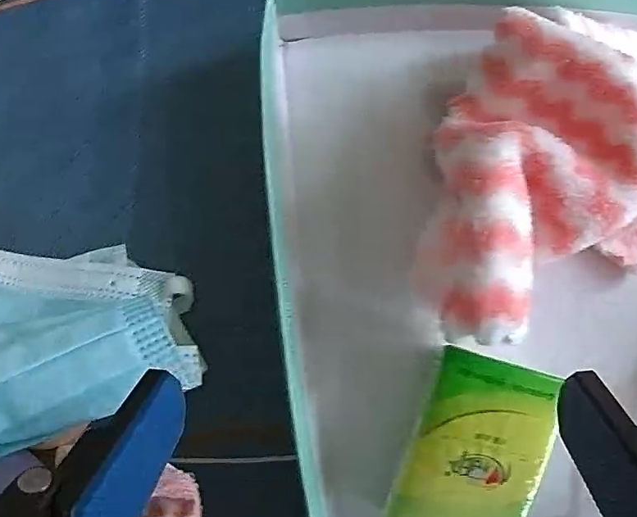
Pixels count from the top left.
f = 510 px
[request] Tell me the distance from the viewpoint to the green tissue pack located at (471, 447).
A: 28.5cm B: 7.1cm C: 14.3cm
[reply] C: 14.3cm
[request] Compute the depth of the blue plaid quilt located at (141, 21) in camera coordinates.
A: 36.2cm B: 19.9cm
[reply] B: 19.9cm
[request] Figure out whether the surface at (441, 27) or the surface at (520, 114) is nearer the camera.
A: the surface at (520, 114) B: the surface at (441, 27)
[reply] A: the surface at (520, 114)
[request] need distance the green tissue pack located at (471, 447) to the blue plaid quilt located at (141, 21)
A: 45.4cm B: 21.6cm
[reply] B: 21.6cm
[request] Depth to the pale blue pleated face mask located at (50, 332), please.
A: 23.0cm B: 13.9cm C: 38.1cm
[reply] B: 13.9cm
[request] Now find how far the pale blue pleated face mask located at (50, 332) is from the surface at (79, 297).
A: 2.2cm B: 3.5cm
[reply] A: 2.2cm
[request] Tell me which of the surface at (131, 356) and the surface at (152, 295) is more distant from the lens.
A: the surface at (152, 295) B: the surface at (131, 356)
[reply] A: the surface at (152, 295)
